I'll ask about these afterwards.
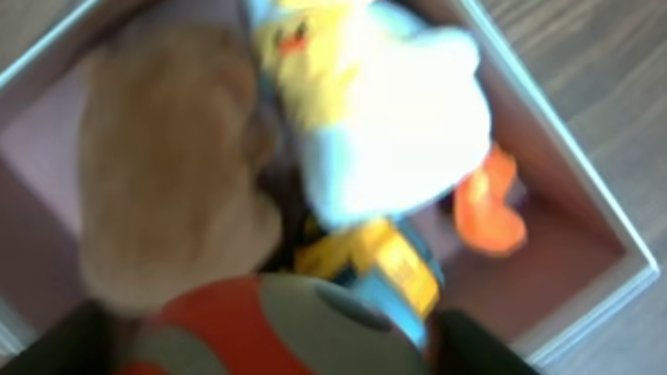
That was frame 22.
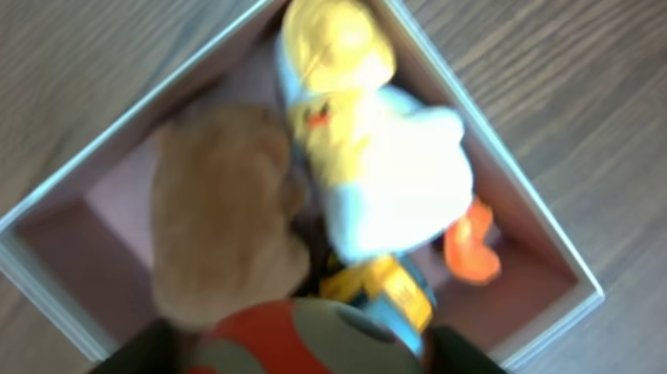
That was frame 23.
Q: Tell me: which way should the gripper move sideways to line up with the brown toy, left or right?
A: left
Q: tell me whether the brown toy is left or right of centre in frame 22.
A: left
